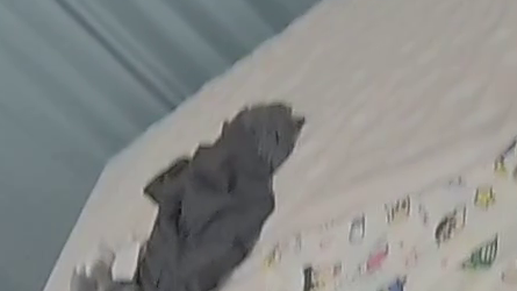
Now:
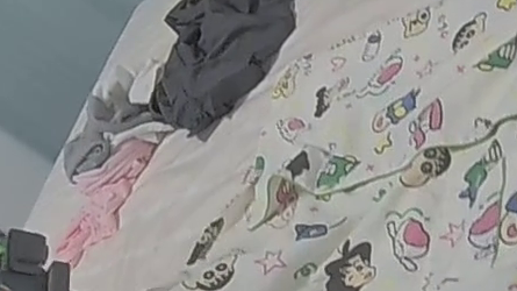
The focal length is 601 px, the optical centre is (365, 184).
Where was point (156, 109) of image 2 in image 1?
[140, 286]
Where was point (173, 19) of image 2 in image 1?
[152, 192]
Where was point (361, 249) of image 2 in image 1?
out of view
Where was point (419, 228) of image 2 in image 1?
out of view
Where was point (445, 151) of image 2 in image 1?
out of view
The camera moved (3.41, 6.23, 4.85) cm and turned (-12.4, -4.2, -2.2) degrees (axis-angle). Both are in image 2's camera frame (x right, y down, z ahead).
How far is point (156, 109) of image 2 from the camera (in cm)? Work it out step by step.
Same point in image 1: (140, 286)
Lens distortion: too large to triangulate
Estimated depth ≈ 93.8 cm
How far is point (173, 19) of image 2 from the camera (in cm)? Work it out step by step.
Same point in image 1: (152, 192)
Lens distortion: too large to triangulate
Estimated depth ≈ 109.4 cm
